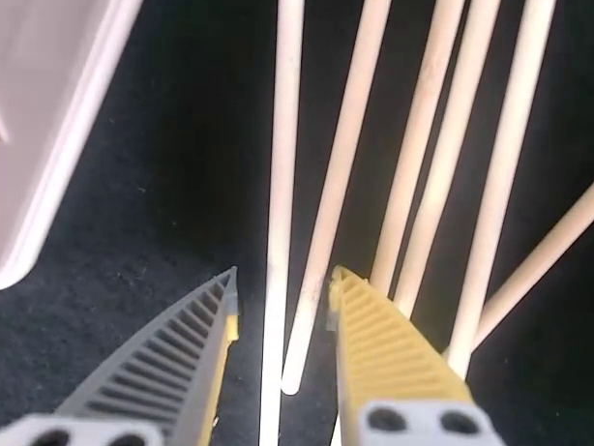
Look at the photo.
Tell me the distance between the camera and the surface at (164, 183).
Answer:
0.122 m
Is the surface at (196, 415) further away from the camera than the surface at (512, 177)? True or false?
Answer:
false
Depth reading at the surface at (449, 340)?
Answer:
0.130 m
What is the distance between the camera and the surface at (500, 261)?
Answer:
0.121 m
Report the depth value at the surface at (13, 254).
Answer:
0.132 m
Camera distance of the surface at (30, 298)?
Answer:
0.137 m
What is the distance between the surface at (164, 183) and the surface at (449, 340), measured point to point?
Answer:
0.093 m
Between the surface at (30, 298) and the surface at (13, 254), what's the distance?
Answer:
0.015 m
